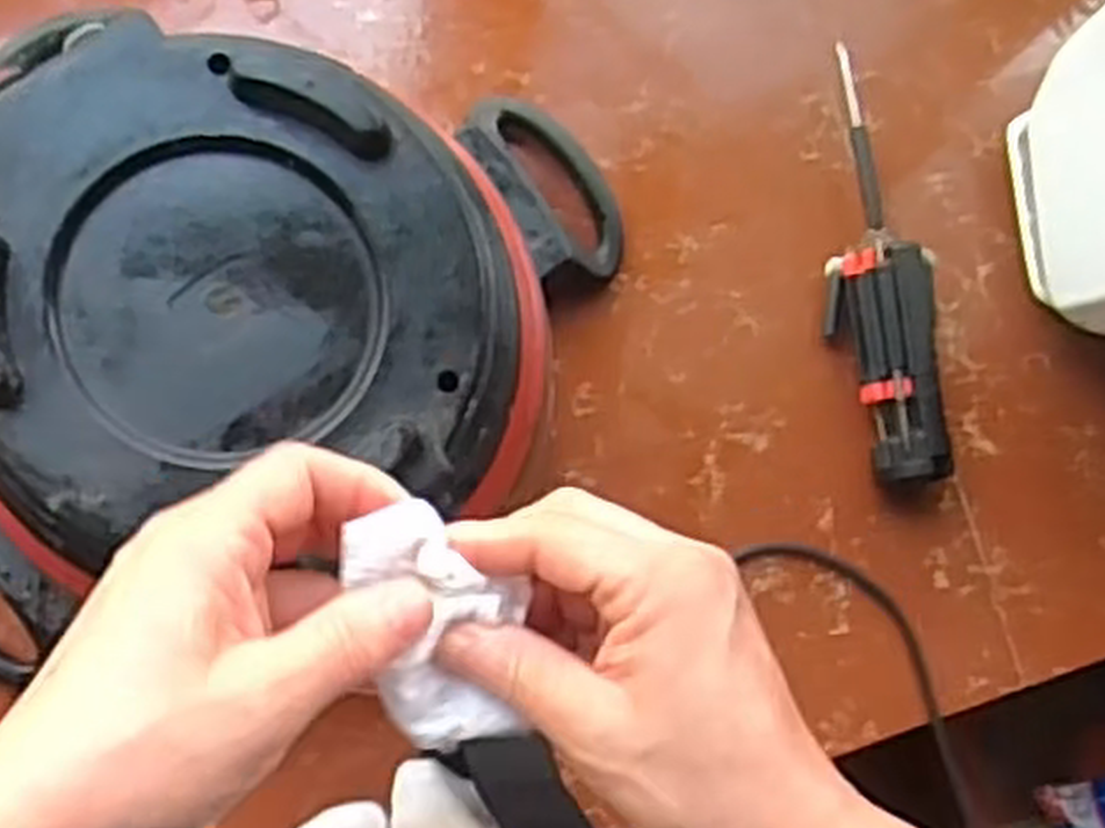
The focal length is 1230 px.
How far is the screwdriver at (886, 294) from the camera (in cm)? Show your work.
Edge pixels: (845, 46), (891, 490)
True size across the line of sight ~ 21.6 cm
Apparent size = sqrt((891 - 845)**2 + (490 - 46)**2) = 446 px
Depth = focal length * true size / apparent size = 1230 * 21.6 / 446 = 59.6 cm
